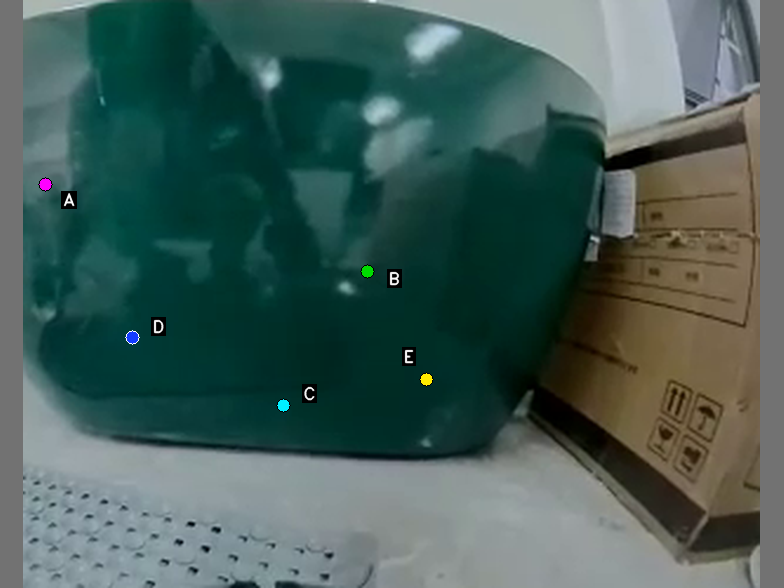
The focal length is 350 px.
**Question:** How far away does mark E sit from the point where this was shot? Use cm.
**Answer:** 43.7 cm

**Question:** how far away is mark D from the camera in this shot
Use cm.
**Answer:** 33.8 cm

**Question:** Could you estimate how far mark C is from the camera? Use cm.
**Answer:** 40.0 cm

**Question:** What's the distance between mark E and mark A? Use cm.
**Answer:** 49.9 cm

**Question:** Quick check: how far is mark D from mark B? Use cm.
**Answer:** 27.9 cm

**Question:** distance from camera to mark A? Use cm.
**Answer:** 28.3 cm

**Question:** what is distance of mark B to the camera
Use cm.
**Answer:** 38.4 cm

